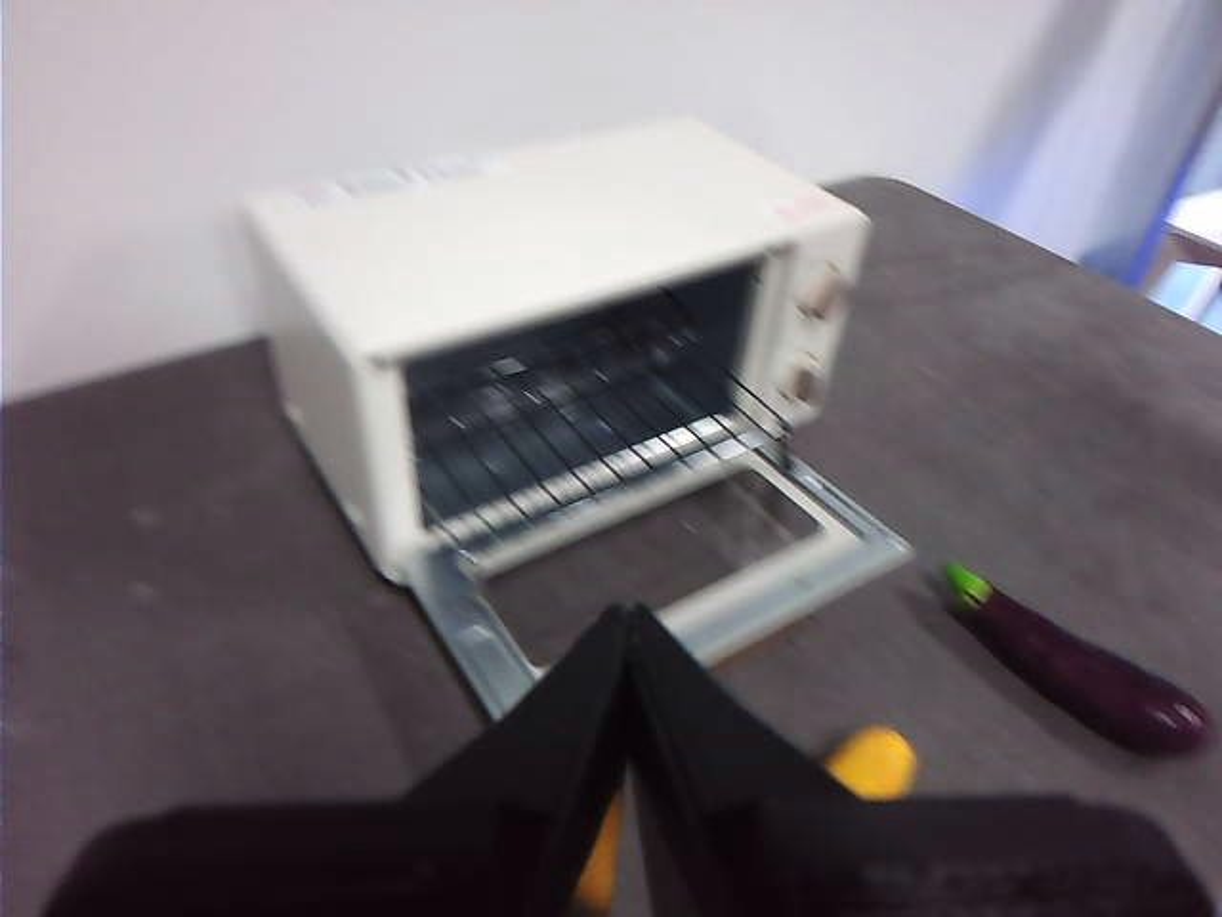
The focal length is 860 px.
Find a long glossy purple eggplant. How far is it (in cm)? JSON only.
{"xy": [1131, 705], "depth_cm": 50.4}
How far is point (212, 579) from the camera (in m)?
0.58
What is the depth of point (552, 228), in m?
0.54
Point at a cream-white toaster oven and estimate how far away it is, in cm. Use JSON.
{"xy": [548, 342], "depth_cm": 72.8}
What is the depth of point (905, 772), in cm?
46.4
